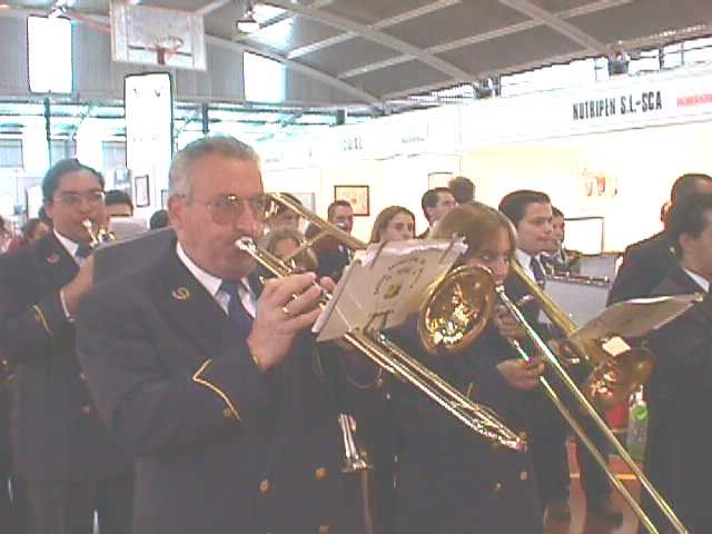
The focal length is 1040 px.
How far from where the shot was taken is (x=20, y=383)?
11.4 ft

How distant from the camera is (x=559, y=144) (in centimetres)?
1092

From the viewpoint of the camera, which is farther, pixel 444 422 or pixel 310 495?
pixel 444 422

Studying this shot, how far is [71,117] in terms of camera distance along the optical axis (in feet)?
67.4

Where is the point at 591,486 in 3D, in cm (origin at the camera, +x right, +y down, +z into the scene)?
(123, 115, 544)

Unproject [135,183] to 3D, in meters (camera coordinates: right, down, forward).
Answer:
(-2.61, -0.99, 12.27)

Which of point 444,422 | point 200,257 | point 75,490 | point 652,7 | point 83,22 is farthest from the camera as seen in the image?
point 83,22

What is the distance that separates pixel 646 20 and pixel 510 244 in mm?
13591

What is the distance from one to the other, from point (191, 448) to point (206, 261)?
377 mm

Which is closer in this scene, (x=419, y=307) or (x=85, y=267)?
(x=419, y=307)

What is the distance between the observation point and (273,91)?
840 inches

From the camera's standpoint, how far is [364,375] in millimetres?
2191

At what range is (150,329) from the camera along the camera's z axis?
2.06 m

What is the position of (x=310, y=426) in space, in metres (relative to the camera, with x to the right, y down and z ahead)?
(-0.09, 0.33, 2.15)

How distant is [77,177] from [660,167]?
822cm

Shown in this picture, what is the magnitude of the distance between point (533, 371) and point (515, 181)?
9804mm

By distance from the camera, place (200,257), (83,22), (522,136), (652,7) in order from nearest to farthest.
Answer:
(200,257), (522,136), (652,7), (83,22)

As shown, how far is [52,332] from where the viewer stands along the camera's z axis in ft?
10.2

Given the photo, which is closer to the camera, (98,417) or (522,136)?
(98,417)

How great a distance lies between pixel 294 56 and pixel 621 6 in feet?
25.0

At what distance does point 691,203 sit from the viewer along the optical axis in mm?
3338

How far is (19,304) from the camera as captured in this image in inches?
130

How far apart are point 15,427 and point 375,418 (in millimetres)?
1598
